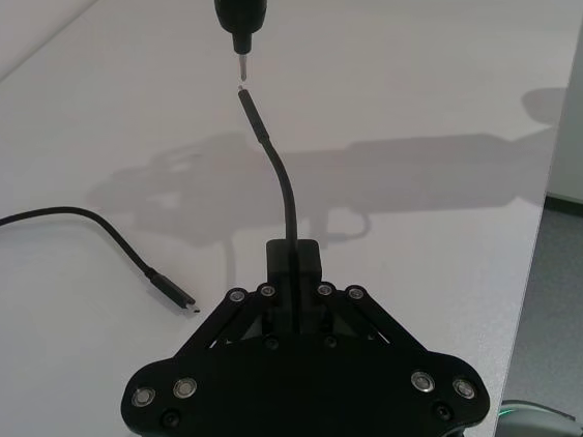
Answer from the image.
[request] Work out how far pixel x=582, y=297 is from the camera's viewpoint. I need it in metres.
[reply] Approximately 1.063 metres.
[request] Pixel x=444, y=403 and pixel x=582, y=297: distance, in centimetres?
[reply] Somewhere around 120.6 centimetres.
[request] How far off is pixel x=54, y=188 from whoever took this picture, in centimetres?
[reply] I'd estimate 32.1 centimetres.
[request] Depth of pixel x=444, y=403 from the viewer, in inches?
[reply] It's 3.9 inches away.
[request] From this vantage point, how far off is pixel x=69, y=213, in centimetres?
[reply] The depth is 30.0 centimetres.
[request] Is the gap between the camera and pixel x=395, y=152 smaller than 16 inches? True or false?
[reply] True
